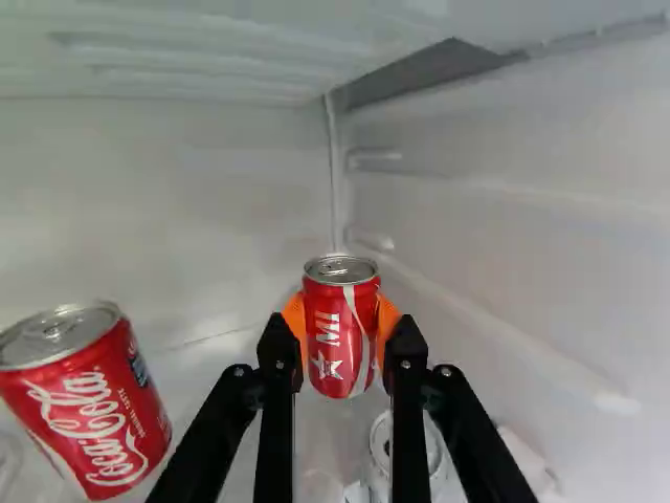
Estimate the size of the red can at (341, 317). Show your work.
Physical size ≈ 8.3 cm
Edges: (341, 255), (341, 397)
Size in pixels = 397 - 255 = 142 px
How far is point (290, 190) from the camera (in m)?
0.28
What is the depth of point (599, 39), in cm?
9.6
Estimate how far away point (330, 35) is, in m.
0.10
